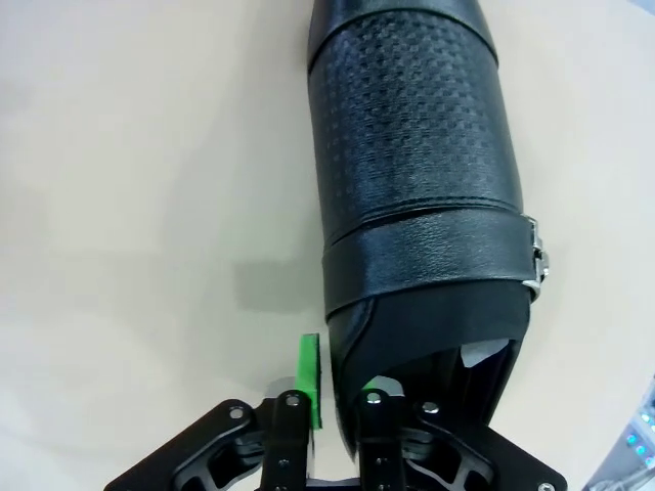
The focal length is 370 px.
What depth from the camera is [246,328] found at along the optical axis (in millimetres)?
202

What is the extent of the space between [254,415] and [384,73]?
0.113 metres

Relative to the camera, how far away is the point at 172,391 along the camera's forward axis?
8.53 inches

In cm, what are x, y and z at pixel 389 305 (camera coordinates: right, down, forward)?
(1.8, 1.5, 10.3)

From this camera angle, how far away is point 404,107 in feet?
0.363

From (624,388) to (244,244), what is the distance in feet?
1.217

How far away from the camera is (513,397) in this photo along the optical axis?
0.796 feet

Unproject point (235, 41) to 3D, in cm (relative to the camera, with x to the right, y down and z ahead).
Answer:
(-4.2, -9.8, 14.8)

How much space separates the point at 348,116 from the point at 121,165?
120 mm

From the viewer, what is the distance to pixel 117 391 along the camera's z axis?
8.47 inches

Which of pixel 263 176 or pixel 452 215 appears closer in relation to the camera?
pixel 452 215

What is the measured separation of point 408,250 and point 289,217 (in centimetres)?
8.9

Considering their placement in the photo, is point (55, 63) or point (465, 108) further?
point (55, 63)

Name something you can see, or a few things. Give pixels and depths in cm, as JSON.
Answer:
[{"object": "shoe", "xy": [415, 174], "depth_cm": 10.8}]

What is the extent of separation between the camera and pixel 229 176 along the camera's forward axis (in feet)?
0.561

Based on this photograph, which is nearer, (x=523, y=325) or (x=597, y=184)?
(x=523, y=325)

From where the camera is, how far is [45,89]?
0.469ft

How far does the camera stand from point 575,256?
20.2 cm
